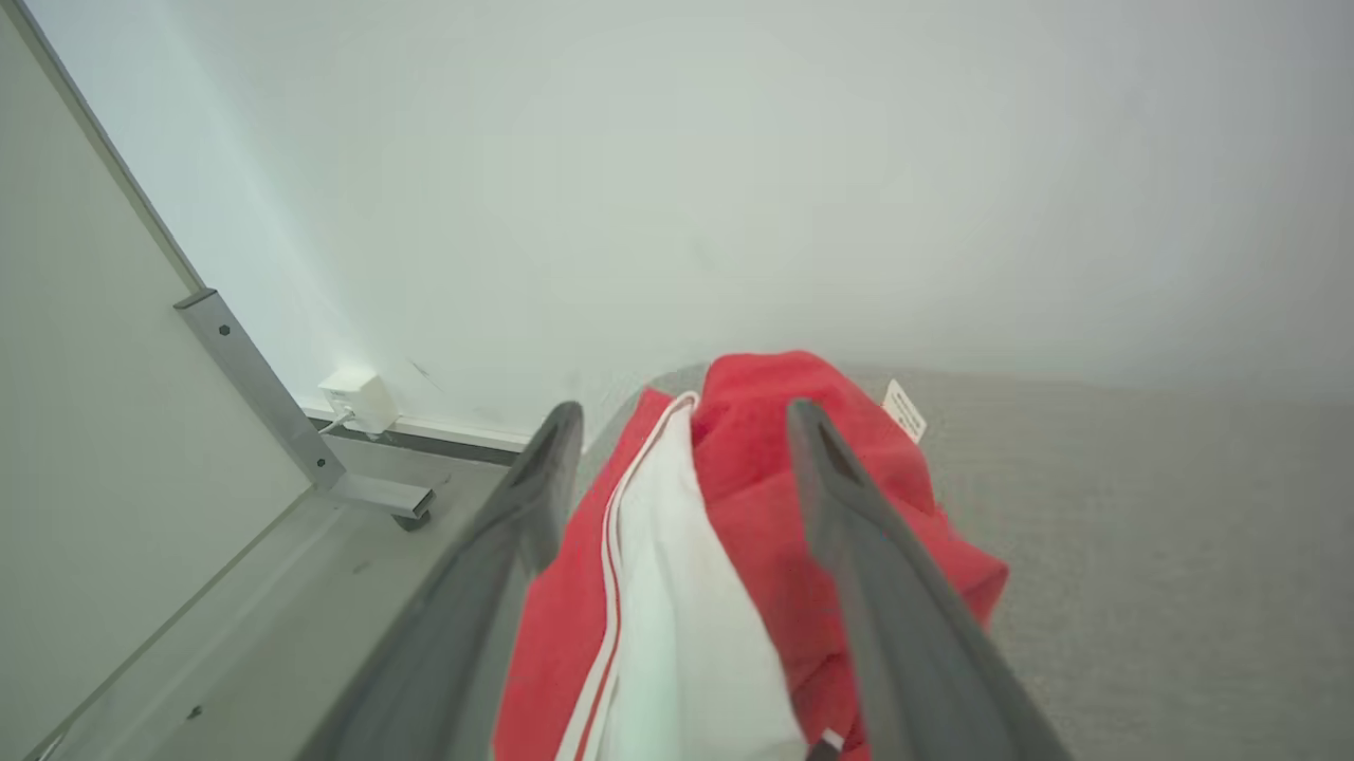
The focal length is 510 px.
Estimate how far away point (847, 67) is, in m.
0.372
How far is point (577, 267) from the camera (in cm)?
54.7
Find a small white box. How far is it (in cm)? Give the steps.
Pixel: (354, 389)
Endpoints: (341, 370), (378, 433)
Apparent span = sqrt((378 - 341)^2 + (433 - 370)^2) = 73 px
True span ≈ 11.3 cm
Distance = focal length * true span / apparent span = 510 * 11.3 / 73 = 78.9 cm
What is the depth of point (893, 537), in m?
0.073
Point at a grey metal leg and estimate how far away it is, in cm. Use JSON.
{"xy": [383, 495], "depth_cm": 72.3}
